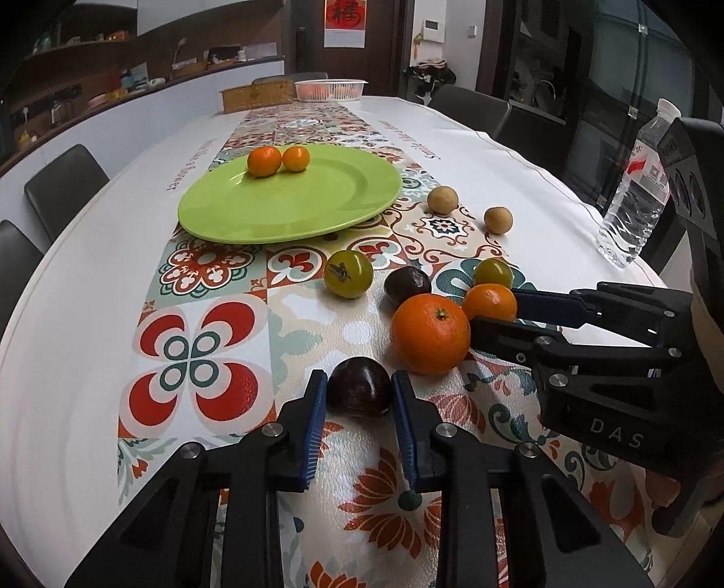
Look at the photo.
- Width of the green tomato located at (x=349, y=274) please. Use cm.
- Around 2.9 cm.
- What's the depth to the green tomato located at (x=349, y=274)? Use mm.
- Around 154 mm.
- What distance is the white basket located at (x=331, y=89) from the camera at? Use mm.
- Around 721 mm.
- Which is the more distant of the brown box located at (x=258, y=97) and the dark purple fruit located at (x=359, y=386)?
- The brown box.
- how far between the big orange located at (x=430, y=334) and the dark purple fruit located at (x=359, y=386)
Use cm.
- Around 3.9 cm.
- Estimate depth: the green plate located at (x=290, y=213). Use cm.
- Around 22.5 cm.
